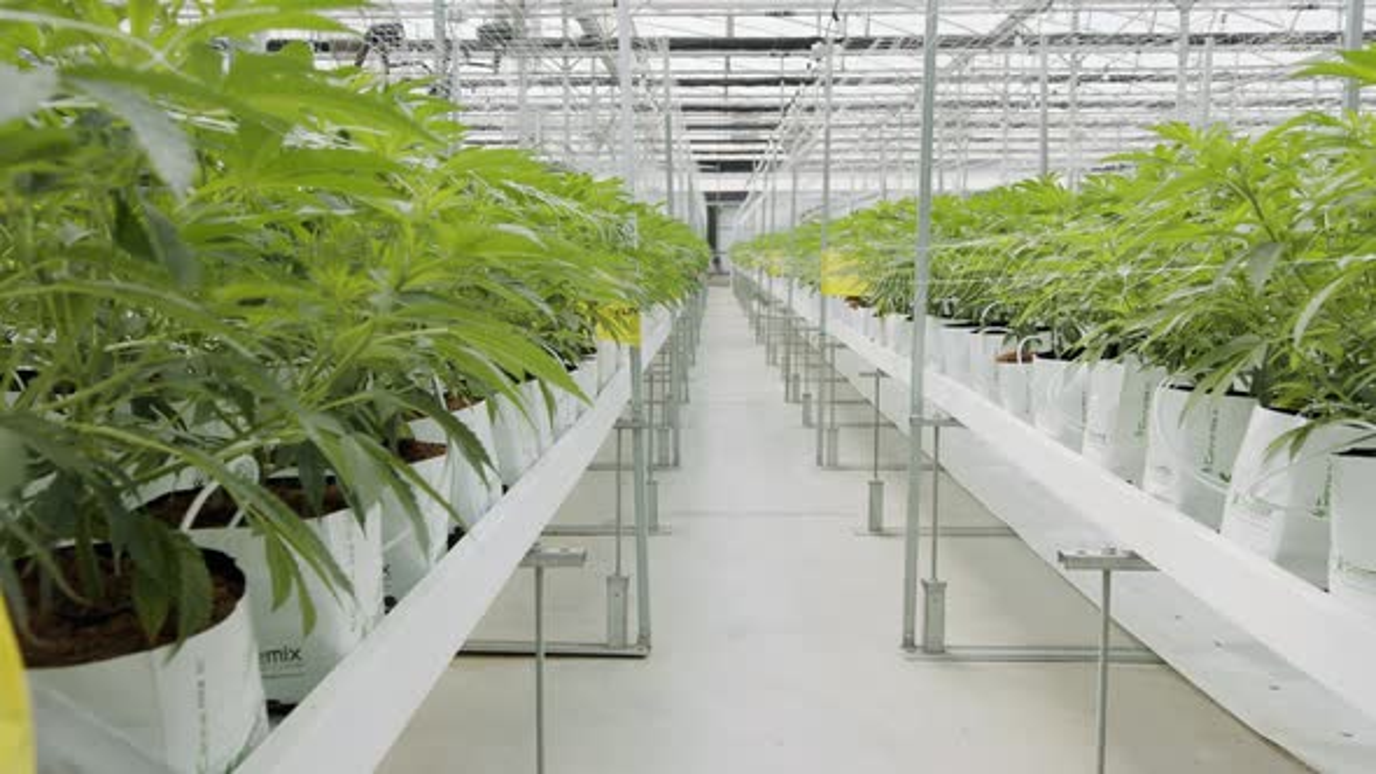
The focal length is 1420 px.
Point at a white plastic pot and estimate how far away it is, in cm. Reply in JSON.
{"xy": [332, 607], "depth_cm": 178.2}
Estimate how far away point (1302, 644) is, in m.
2.066
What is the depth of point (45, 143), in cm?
104.2
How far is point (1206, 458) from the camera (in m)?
2.666
